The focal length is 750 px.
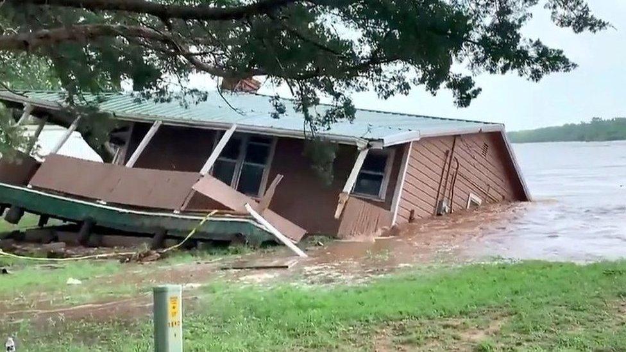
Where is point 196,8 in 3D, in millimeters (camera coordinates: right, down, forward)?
(-1090, -1567, 6984)

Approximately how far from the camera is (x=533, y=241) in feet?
47.5

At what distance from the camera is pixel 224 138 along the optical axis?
1627 cm

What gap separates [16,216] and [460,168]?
1163cm

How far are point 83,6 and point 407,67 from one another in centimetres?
312

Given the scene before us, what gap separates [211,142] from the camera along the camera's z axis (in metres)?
19.1

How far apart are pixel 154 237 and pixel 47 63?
19.8 feet

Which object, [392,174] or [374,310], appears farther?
[392,174]

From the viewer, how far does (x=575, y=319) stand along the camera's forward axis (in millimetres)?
6625

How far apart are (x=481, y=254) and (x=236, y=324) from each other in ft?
20.7

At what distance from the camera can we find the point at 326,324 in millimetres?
7031

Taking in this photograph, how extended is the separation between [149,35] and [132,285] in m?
4.07

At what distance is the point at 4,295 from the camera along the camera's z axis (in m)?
10.1

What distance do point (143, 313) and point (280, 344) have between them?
8.10 ft

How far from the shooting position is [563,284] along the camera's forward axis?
324 inches

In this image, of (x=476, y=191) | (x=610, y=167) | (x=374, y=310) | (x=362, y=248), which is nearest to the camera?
(x=374, y=310)

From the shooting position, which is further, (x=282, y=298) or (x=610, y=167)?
(x=610, y=167)

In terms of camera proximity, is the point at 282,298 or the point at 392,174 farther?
the point at 392,174

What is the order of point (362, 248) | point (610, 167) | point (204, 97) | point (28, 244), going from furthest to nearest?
1. point (610, 167)
2. point (28, 244)
3. point (362, 248)
4. point (204, 97)

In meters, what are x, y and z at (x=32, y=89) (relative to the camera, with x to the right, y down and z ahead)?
(-8.46, -2.61, 22.50)

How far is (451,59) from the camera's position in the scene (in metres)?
6.52

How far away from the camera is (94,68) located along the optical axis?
30.1 ft

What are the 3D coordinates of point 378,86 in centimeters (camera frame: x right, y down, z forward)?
(68, -94, 777)
